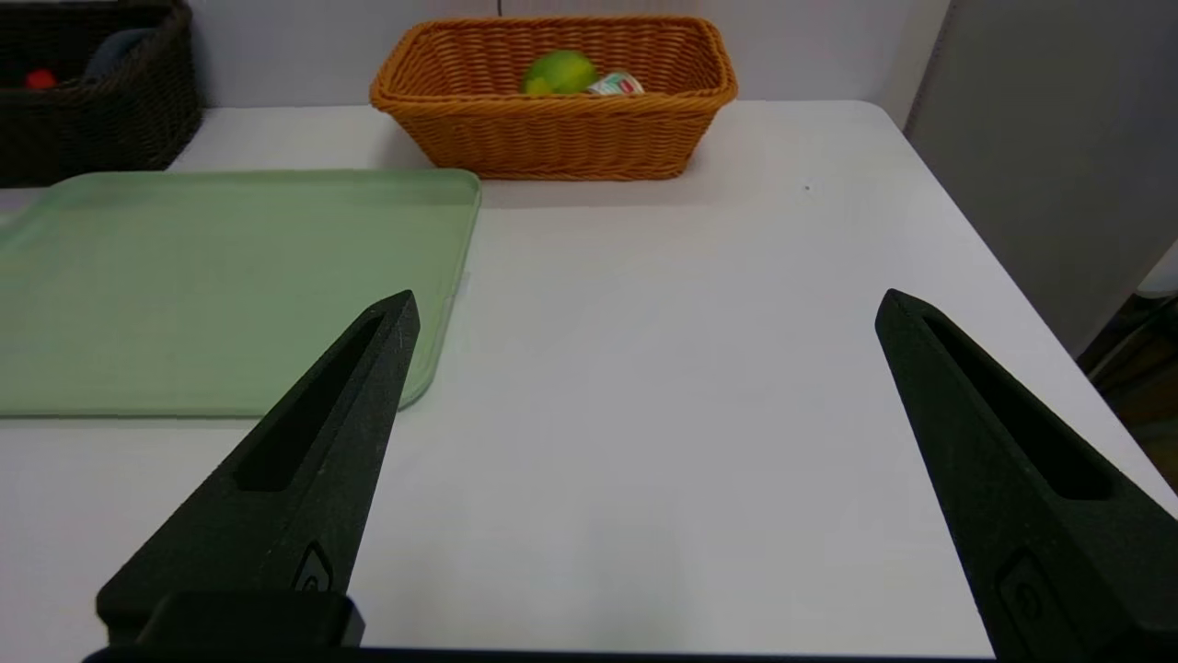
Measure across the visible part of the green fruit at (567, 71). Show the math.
Real span ≈ 6.2 cm
Edges: (527, 73), (596, 71)
Apparent span = √((596 - 527)² + (73 - 71)²) = 69 px
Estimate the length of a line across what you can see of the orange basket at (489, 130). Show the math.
Real span ≈ 27.4 cm
Edges: (371, 97), (733, 97)
Apparent span = 733 - 371 = 362 px
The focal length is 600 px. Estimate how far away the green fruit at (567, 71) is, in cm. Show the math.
Depth = focal length × real span / apparent span = 600 × 6.2 / 69 = 53.9 cm
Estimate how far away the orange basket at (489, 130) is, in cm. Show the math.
Depth = focal length × real span / apparent span = 600 × 27.4 / 362 = 45.4 cm
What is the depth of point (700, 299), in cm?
41.3
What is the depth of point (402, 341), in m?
0.111
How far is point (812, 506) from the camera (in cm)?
30.2
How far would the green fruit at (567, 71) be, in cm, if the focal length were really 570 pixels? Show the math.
Depth = focal length × real span / apparent span = 570 × 6.2 / 69 = 51.2 cm
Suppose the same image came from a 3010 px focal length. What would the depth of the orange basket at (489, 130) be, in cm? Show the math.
Depth = focal length × real span / apparent span = 3010 × 27.4 / 362 = 227.8 cm
